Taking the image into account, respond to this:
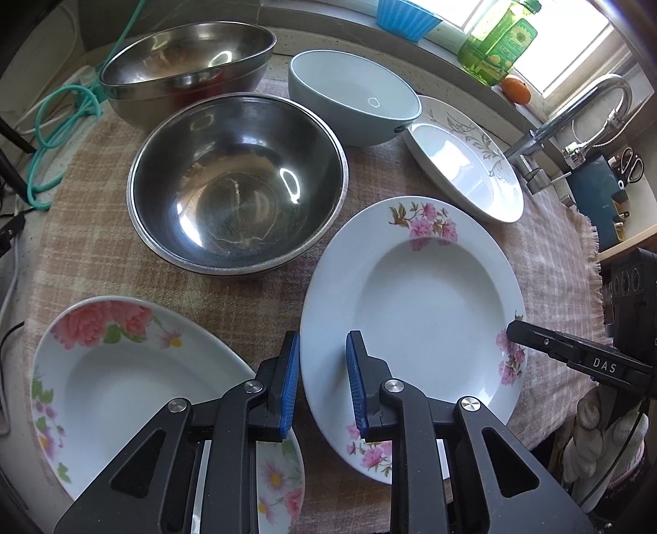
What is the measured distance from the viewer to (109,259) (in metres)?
0.126

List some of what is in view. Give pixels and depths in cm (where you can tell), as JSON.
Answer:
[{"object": "steel bowl", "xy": [238, 185], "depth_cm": 14.5}, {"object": "checked cloth", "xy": [95, 246]}, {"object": "pink-flower plate", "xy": [410, 321], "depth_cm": 15.9}]

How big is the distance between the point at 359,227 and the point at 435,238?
61 mm

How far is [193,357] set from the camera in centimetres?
10.6

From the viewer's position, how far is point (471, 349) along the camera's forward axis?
0.549 ft

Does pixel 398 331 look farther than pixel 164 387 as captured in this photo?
Yes

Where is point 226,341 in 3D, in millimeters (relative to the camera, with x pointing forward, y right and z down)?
(137, -58, 40)

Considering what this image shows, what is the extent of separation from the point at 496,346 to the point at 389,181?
0.548ft

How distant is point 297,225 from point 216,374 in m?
0.089

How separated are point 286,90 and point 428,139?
0.167m

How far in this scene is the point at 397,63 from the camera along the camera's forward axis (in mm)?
291

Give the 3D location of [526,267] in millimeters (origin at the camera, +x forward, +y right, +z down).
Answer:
(234, 246, -7)

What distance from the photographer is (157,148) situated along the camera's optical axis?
0.334 ft

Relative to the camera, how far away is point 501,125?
36.1 centimetres

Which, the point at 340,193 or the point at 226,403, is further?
the point at 340,193

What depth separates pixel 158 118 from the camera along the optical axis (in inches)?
4.86

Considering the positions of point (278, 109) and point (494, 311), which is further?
point (494, 311)

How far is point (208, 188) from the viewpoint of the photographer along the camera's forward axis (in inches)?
5.37
